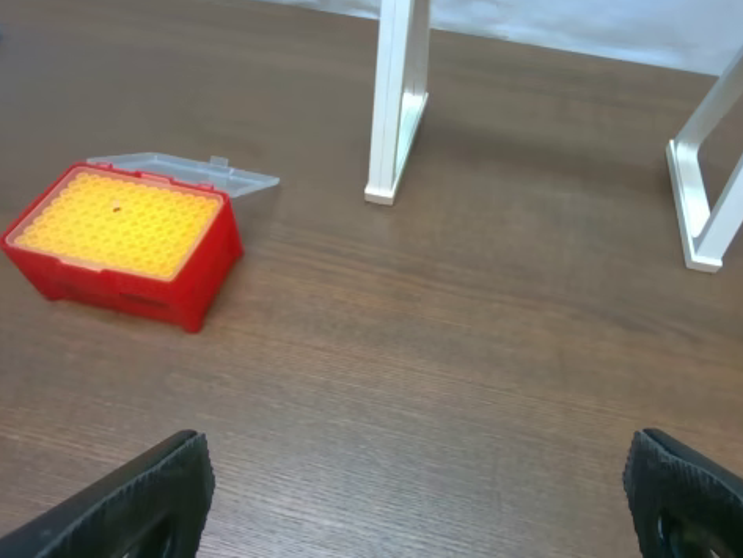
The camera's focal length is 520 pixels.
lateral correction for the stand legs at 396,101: left
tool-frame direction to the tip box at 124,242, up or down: down
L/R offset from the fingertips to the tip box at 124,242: left 19.7 cm
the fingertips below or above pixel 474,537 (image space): above
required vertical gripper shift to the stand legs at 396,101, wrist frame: up 0.5 cm
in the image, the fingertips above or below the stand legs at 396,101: below
